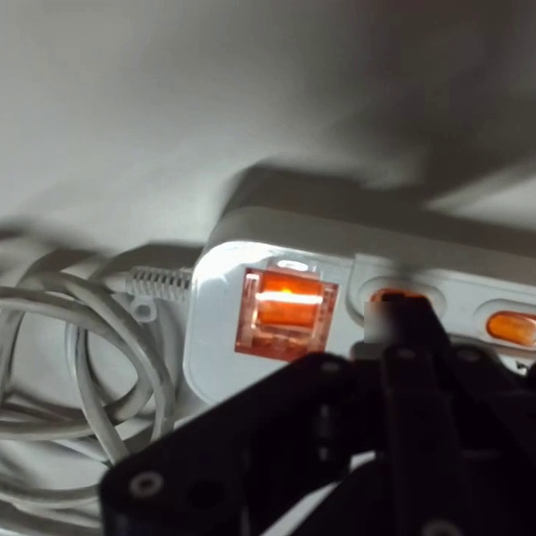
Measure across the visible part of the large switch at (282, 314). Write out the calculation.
True size ~ 3.2 cm
Endpoints: (240, 309), (331, 321)
Size in pixels = sqrt((331 - 240)**2 + (321 - 309)**2) = 92 px
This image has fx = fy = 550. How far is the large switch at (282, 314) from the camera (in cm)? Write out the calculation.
Depth = focal length * true size / size in pixels = 550 * 3.2 / 92 = 19.1 cm
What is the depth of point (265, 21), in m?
0.187
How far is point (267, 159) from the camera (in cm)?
20.8
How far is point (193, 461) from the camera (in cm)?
9.0
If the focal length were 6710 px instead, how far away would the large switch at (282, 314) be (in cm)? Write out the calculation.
Depth = focal length * true size / size in pixels = 6710 * 3.2 / 92 = 233.4 cm
